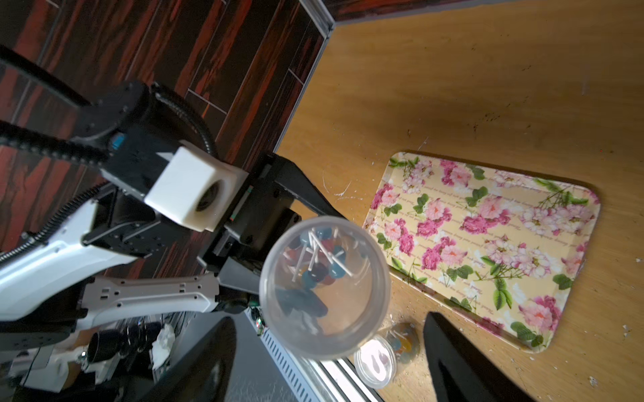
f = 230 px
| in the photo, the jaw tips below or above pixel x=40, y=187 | below |
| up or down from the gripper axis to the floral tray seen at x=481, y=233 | down |
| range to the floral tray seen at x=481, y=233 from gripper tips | 34.4 cm |
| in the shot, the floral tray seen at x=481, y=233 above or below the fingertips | above |
